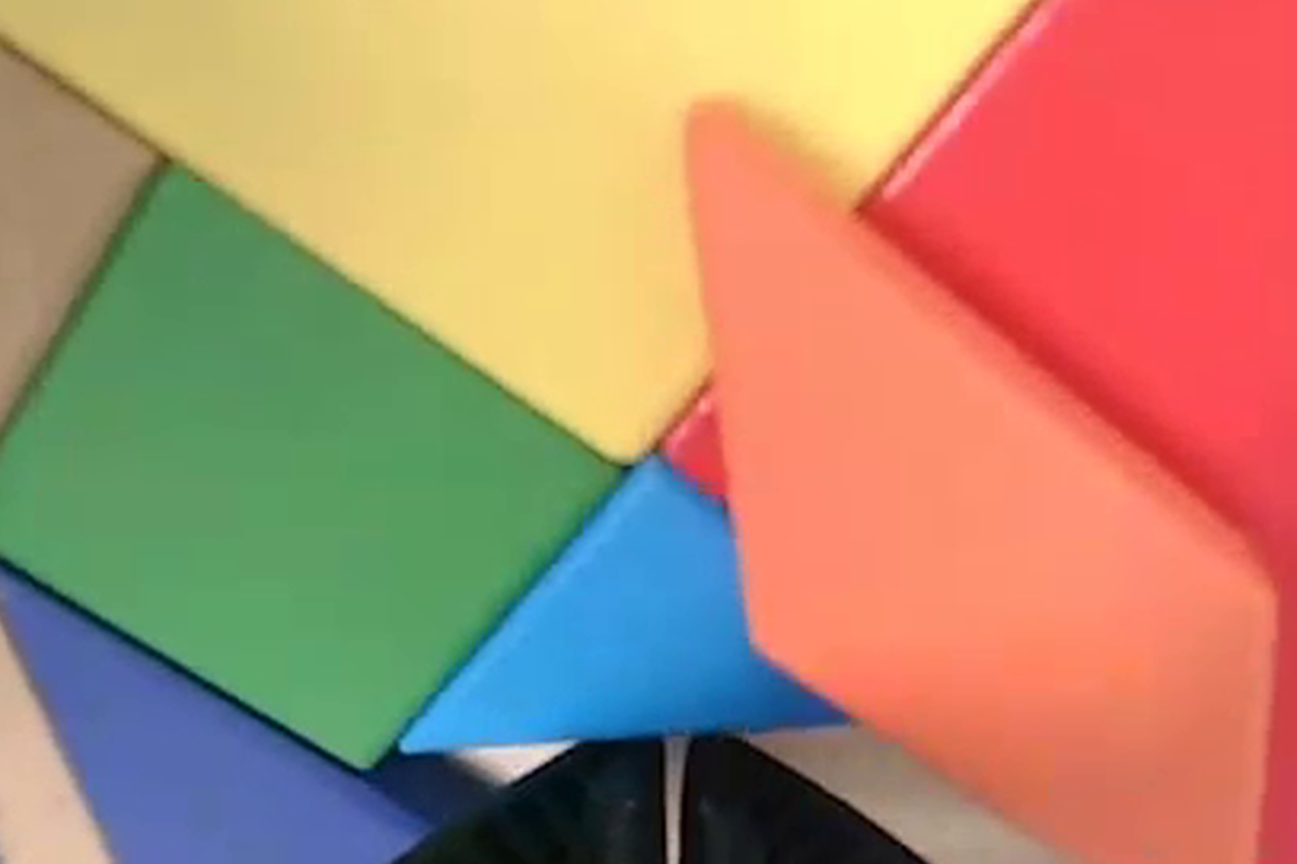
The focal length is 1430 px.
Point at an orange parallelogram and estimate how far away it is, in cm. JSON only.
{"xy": [957, 540], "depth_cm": 9.7}
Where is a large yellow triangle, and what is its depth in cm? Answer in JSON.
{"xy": [527, 30], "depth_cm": 8.7}
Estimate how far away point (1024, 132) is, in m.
0.089
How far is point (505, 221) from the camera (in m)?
0.093
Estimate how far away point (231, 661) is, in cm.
11.1
